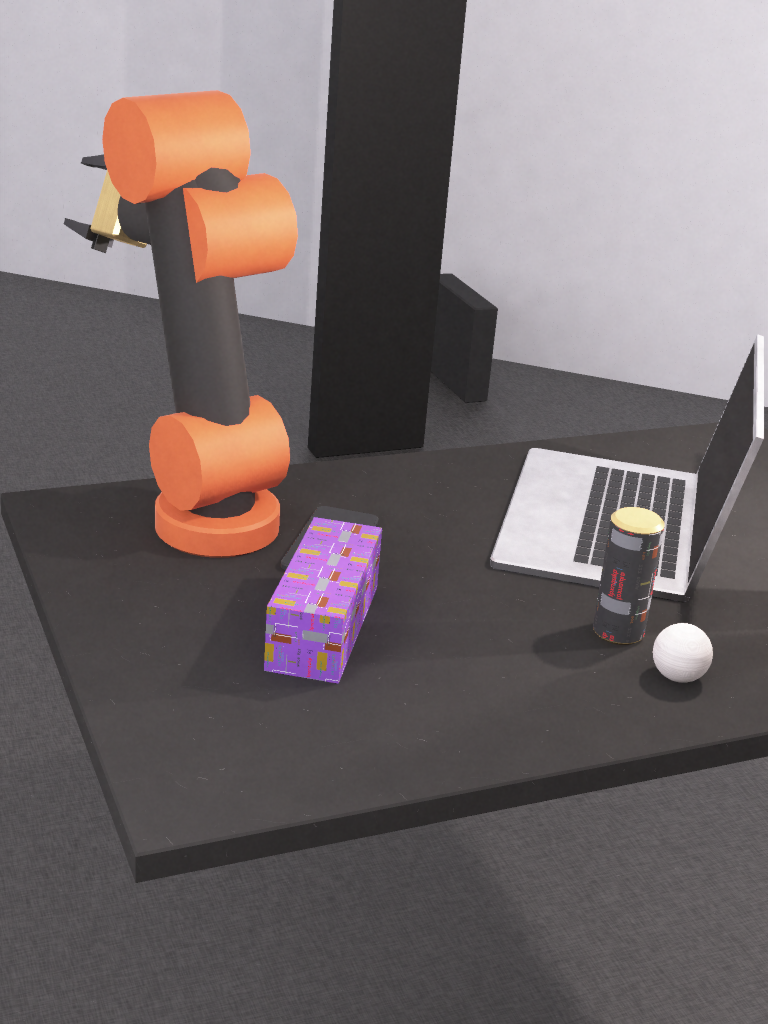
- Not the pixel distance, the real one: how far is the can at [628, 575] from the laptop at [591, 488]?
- 1.1 feet
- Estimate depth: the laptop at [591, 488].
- 5.9 feet
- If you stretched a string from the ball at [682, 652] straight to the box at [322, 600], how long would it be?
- 1.1 feet
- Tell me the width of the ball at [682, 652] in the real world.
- 0.2 feet
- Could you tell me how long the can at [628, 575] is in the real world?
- 0.5 feet
